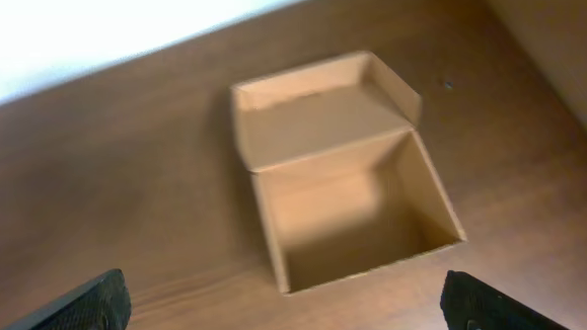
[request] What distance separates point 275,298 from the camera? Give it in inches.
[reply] 16.3in from the camera.
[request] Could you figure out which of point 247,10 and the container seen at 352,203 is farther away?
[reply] Point 247,10 is more distant.
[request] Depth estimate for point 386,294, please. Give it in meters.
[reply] Roughly 0.408m from the viewpoint.
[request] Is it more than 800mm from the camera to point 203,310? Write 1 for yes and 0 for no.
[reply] 0
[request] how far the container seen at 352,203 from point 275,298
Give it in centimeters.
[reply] My estimate is 15.8cm.
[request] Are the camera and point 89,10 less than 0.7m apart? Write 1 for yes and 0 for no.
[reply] 1
